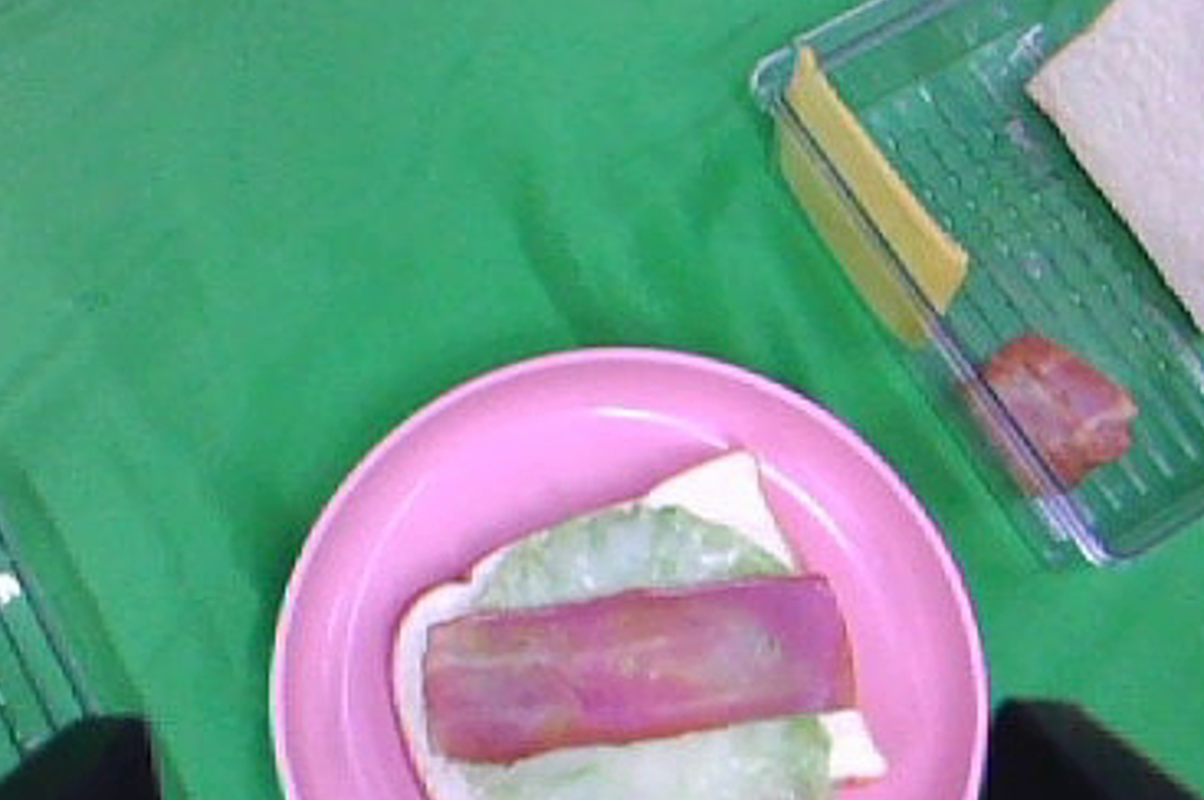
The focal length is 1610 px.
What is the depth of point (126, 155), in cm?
54.8
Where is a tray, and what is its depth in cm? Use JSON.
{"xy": [933, 60], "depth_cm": 58.0}
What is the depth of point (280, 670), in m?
0.467
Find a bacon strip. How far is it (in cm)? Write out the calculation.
Position in the image: (641, 663)
Opposite edges: (426, 697), (844, 635)
Size in the image = √((844 − 426)² + (697 − 635)²) = 423 px
Real size ≈ 12.6 cm
Depth = focal length × real size / size in the image = 1610 × 12.6 / 423 = 48.0 cm
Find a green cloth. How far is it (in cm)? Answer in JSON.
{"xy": [80, 93], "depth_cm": 55.5}
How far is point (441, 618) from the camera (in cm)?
48.3
